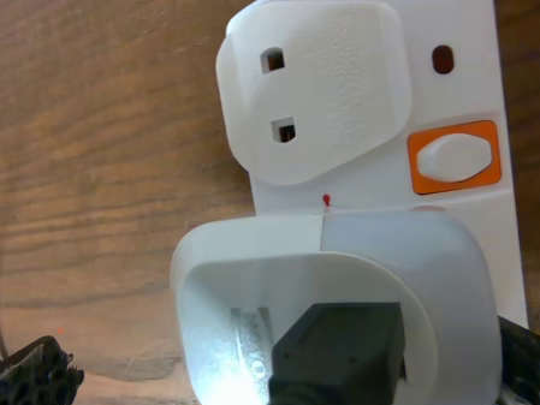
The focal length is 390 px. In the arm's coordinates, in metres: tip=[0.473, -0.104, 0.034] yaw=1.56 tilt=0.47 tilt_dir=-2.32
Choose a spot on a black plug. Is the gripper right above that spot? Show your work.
Black plug: at (337, 355)
Where the gripper would land: (245, 357)
Offset right in the image ≈ 0.027 m
Offset up in the image ≈ 0.021 m
Image right, in the arm's axes = (cos(yaw), sin(yaw)) = (cos(1.56), sin(1.56)) = (0.011, 1.000)
Image up, in the arm's axes = (-sin(yaw), cos(yaw)) = (-1.000, 0.011)
Move = offset right × image right + offset up × image up = 0.027 × (0.011, 1.000) + 0.021 × (-1.000, 0.011) = (-0.021, 0.027) m
New position = tip + move = (0.473, -0.104) + (-0.021, 0.027) = (0.452, -0.077) m
Length of the move = √((-0.021)² + 0.027²) = 0.034 m
Lined up (within 0.02 m)? 0.034 ≥ 0.02, so no
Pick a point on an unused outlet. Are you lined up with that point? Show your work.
Unused outlet: at (283, 127)
Where the gripper would land: (245, 357)
Offset right in the image ≈ 0.002 m
Offset up in the image ≈ 0.056 m
Image right, in the arm's axes = (cos(yaw), sin(yaw)) = (cos(1.56), sin(1.56)) = (0.011, 1.000)
Image up, in the arm's axes = (-sin(yaw), cos(yaw)) = (-1.000, 0.011)
Move = offset right × image right + offset up × image up = 0.002 × (0.011, 1.000) + 0.056 × (-1.000, 0.011) = (-0.056, 0.003) m
New position = tip + move = (0.473, -0.104) + (-0.056, 0.003) = (0.417, -0.101) m
Length of the move = √((-0.056)² + 0.003²) = 0.056 m
Lined up (within 0.02 m)? 0.056 ≥ 0.02, so no
